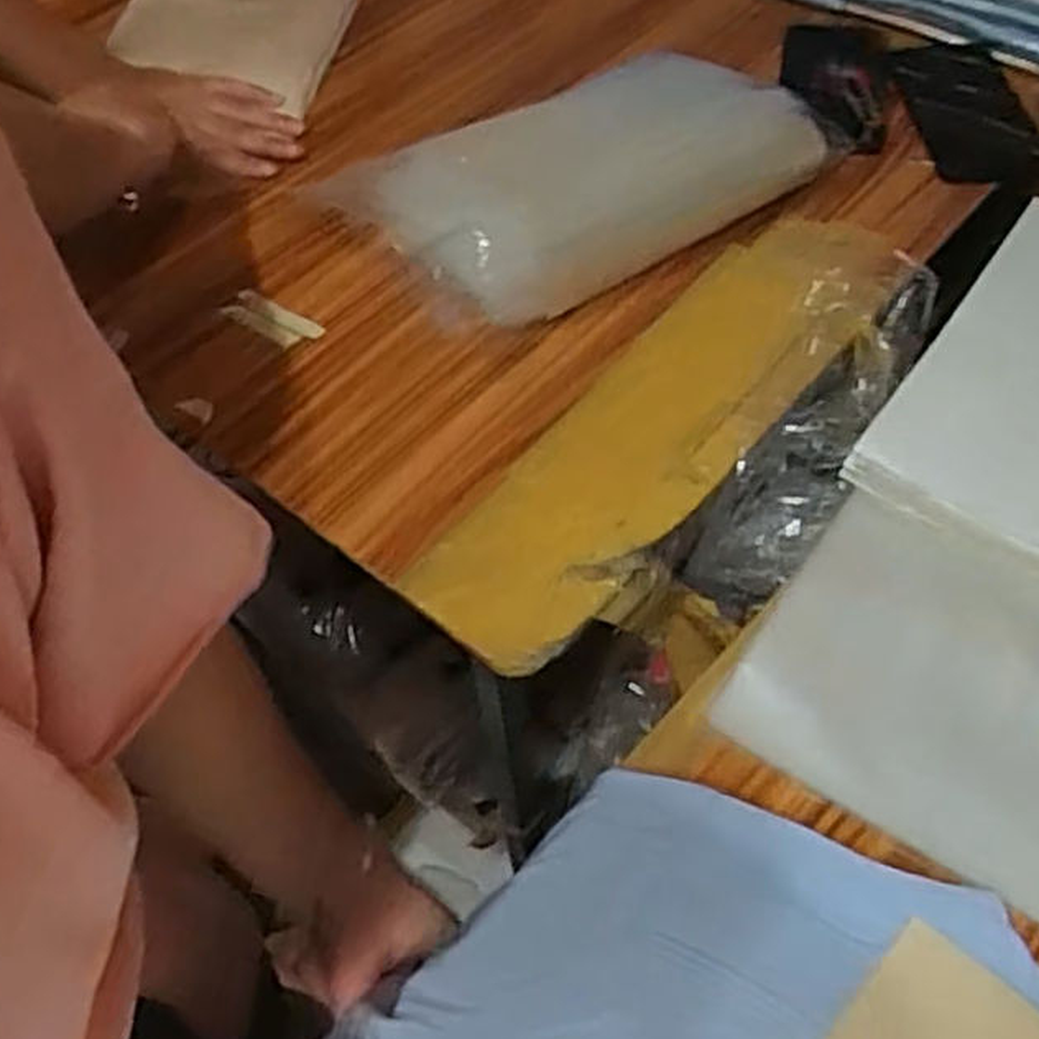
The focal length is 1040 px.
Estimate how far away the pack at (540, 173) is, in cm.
71.3
